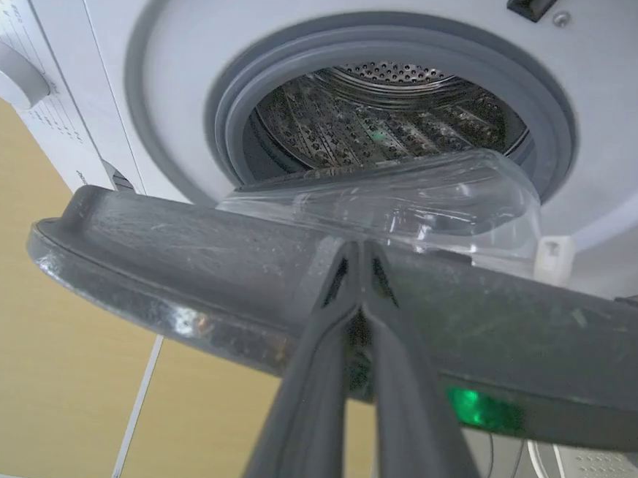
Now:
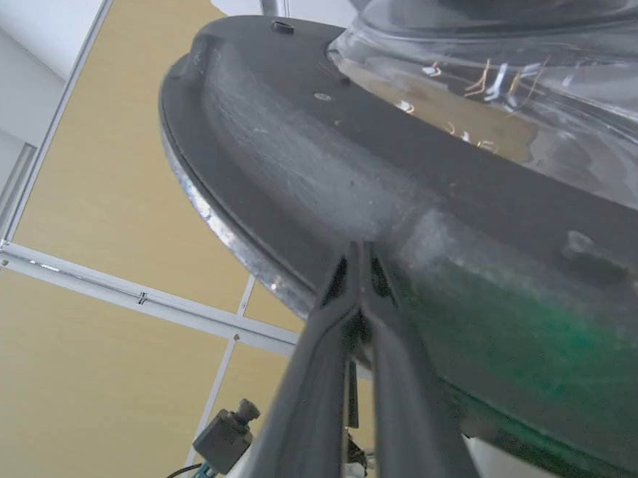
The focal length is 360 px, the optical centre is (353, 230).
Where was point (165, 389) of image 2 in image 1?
out of view
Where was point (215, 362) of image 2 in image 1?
out of view
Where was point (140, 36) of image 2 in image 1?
out of view
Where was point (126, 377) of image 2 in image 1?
out of view
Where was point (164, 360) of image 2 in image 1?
out of view
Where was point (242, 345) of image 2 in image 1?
out of view
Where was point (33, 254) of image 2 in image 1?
out of view
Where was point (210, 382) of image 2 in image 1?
out of view
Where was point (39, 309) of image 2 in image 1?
out of view
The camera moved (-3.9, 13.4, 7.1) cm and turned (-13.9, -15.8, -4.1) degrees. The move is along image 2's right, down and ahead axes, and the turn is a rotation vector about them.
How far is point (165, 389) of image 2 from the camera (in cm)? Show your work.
In image 1: out of view, so can't triangulate
Depth ≈ 88.4 cm
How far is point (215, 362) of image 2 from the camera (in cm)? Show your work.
In image 1: out of view, so can't triangulate
Depth ≈ 90.0 cm
